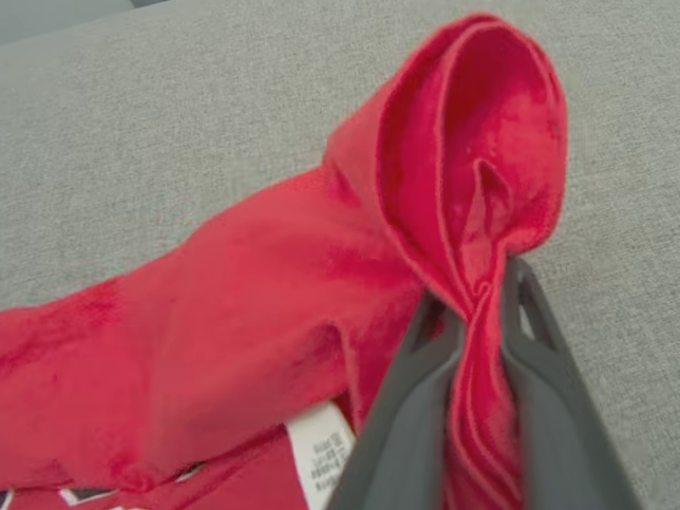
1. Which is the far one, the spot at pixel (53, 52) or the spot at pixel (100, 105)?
spot at pixel (53, 52)
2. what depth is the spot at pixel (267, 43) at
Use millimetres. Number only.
326
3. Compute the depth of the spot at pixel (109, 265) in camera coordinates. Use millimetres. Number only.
258
